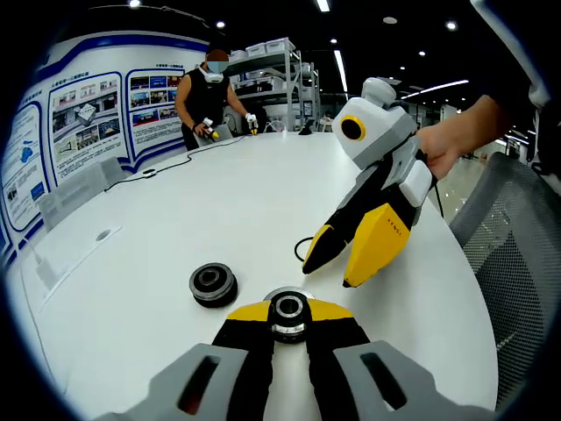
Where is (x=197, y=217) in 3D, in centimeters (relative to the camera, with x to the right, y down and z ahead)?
(-14.3, 0.5, 27.6)

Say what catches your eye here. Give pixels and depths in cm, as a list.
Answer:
- small round metal wheel (289, 313): 12.1 cm

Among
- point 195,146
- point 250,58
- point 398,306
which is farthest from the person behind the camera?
point 250,58

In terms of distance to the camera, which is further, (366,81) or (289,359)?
(366,81)

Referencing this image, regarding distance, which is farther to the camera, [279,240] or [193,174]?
[193,174]

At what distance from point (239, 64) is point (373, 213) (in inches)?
103.26

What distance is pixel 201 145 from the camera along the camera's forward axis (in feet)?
3.920

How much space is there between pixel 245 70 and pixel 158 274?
2.898 m

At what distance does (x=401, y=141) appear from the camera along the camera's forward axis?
13.2 centimetres

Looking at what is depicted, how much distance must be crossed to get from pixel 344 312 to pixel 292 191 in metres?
0.276

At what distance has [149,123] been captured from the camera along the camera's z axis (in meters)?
1.521

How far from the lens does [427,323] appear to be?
102 millimetres

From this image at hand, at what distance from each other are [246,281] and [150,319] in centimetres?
10.7

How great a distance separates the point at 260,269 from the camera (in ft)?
0.589

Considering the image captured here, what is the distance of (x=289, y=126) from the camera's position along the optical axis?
6.899 feet

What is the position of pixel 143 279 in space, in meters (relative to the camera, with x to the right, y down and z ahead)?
(-0.167, 0.075, 0.159)

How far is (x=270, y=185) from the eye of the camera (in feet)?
1.239

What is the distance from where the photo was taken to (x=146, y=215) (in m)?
0.299
